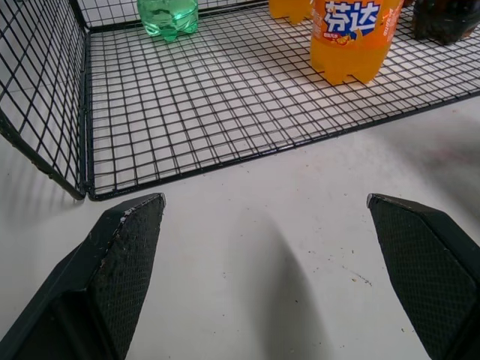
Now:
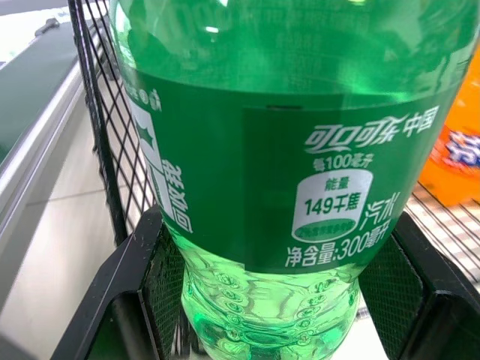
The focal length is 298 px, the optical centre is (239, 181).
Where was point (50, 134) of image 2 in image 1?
out of view
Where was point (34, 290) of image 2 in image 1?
out of view
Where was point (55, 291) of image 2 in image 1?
out of view
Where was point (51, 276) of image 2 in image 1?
out of view
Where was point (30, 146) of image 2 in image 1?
out of view
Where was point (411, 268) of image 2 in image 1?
out of view
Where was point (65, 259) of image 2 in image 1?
out of view
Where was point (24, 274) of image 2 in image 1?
out of view
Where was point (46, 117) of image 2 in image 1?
out of view
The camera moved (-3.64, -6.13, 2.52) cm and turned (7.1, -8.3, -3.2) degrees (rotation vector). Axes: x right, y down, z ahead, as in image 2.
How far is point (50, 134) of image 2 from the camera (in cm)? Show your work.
In image 1: out of view, so can't triangulate
Depth: about 23.9 cm
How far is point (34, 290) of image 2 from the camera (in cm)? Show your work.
In image 1: out of view, so can't triangulate
Depth: about 20.2 cm
